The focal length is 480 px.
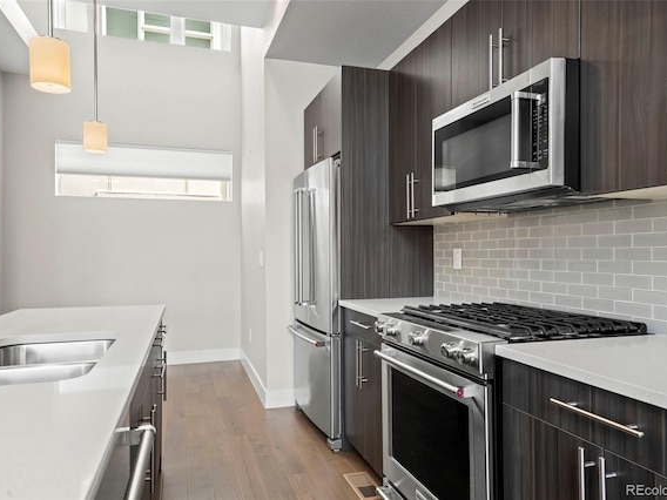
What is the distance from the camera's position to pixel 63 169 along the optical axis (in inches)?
199

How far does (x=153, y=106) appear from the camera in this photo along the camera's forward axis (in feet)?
17.4

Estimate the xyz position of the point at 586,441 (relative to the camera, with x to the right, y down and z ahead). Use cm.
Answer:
(64, 48, 121)

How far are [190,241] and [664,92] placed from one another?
4883 mm

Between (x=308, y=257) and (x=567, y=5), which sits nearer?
(x=567, y=5)

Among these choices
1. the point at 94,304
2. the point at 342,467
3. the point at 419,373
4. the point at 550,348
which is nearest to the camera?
the point at 550,348

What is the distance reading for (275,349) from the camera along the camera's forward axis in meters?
3.85

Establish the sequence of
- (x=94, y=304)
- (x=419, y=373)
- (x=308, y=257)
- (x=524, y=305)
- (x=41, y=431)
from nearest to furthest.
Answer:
(x=41, y=431), (x=419, y=373), (x=524, y=305), (x=308, y=257), (x=94, y=304)

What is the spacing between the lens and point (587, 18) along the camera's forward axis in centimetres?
158

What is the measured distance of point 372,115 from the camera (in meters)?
3.07

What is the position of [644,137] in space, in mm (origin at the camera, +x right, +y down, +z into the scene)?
(904, -327, 1399)

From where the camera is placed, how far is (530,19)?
5.96ft

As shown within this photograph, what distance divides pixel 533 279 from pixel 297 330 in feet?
6.08

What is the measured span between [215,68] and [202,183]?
4.39ft

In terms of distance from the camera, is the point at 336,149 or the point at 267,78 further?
the point at 267,78

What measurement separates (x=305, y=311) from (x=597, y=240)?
2.02 m

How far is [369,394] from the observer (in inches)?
103

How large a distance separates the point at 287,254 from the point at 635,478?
309 cm

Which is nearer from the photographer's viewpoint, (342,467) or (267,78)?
(342,467)

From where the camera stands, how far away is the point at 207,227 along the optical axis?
5.55 metres

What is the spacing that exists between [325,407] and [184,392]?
179 cm

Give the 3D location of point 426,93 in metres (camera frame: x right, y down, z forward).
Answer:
(0.50, -0.85, 2.57)

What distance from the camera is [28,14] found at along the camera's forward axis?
15.8ft
